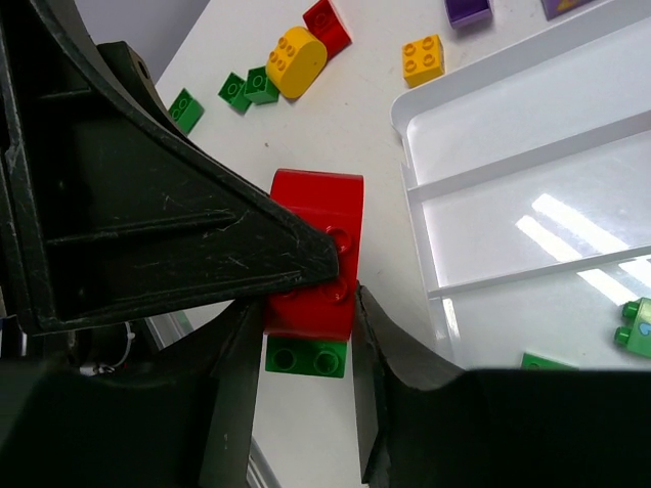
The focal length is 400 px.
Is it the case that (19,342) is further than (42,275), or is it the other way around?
(19,342)

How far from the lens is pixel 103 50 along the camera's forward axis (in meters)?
0.144

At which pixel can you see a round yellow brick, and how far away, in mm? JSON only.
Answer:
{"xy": [296, 60], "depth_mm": 396}

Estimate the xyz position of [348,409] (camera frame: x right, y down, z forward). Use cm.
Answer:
(2.0, 14.2, 33.9)

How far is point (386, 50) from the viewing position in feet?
1.263

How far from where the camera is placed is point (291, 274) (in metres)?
0.123

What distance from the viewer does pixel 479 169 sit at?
0.298 m

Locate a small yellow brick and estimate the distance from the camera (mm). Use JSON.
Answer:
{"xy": [422, 58], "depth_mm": 338}

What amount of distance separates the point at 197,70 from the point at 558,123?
444 millimetres

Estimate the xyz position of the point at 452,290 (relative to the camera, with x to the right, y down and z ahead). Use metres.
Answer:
(0.095, 0.035, 0.299)

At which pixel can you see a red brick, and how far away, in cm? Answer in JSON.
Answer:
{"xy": [329, 21], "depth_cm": 40.5}

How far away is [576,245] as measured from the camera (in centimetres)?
27.1

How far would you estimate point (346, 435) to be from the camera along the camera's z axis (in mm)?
336

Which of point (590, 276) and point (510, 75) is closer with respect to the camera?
point (590, 276)

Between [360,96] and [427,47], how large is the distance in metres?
0.077

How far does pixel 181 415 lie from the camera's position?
0.060 meters

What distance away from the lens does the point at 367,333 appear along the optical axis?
9.9 cm

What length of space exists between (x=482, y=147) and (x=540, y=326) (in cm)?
14.3

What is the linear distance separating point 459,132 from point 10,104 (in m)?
0.303

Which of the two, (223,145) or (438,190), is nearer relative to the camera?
(438,190)
